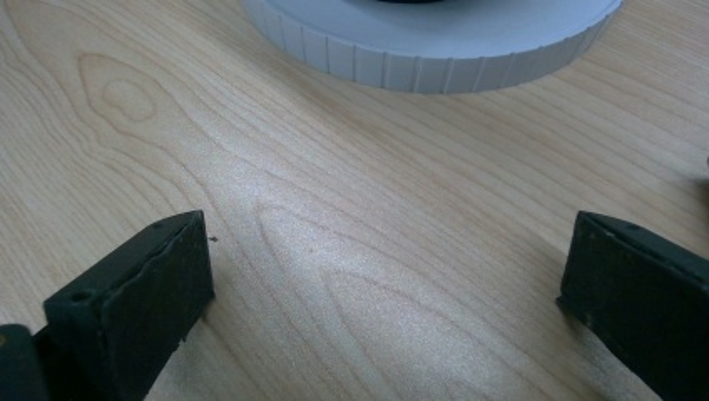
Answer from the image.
From the lens, pixel (77,116) is about 12.2cm away.
In this image, the depth of pixel (447,331) is roughly 9.1cm.
Pixel (484,269) and pixel (550,19) differ in depth, and the closer of them is pixel (484,269).
Of pixel (514,371) and pixel (427,69), the lower depth value goes to pixel (514,371).
Along the camera's viewing axis, pixel (268,112) is 12.2cm out.
